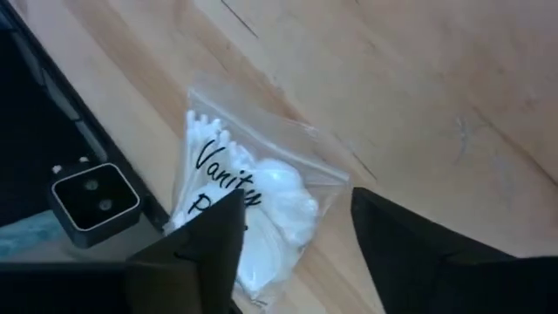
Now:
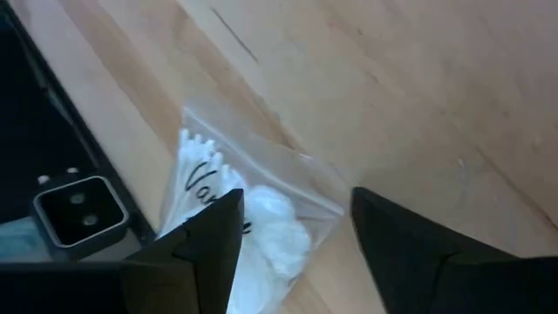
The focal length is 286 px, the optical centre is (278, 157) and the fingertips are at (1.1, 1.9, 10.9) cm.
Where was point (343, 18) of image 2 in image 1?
out of view
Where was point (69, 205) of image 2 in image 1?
[84, 191]
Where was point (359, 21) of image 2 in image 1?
out of view
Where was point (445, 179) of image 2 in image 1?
[444, 138]
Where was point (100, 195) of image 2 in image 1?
[113, 181]
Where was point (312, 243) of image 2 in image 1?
[319, 210]
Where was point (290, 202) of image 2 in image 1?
[297, 172]
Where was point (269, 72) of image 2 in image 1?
[270, 48]
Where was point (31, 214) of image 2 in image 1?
[49, 201]
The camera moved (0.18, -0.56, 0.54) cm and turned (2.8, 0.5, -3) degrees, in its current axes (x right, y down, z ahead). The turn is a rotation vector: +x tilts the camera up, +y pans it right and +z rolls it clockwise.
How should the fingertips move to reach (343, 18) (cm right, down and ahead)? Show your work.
Same point in image 1: out of view, so can't triangulate
Depth by eye ≈ 9.8 cm
Right of the camera = (x - centre x) · depth / focal length = (343 - 278) · 9.8 / 286 = 2.2 cm
Down from the camera = (y - centre y) · depth / focal length = (18 - 157) · 9.8 / 286 = -4.8 cm
Offset = (right, down, depth) - fingertips = (2.2, -4.8, 9.8) - (1.1, 1.9, 10.9) = (1.1, -6.7, -1.1) cm
Is that point where the fingertips would close? no
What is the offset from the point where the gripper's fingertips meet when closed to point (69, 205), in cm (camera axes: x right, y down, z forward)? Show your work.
Same point in image 1: (84, 191)
Lens distortion: small
Corrected for the turn = (84, 191) rotated by (-2.8, -0.5, 3) degrees = (77, 195)
Disparity in y = 195 - 205 = -10 px
Pixels from centre = 195 - 157 = 38 px
Depth = (focal length · move down - pixels from centre · move ahead) / disparity = (286 · (-0.56) - 38 · 0.54) / (-10) = (-160.16 - 20.52) / (-10) = -180.68 / (-10) = 18.1 cm
Right of the camera ≈ -13.5 cm
Down from the camera ≈ 3.1 cm
Offset = (right, down, depth) - fingertips = (-13.5, 3.1, 18.1) - (1.1, 1.9, 10.9) = (-14.6, 1.2, 7.2) cm
Is that point where the fingertips would close? no
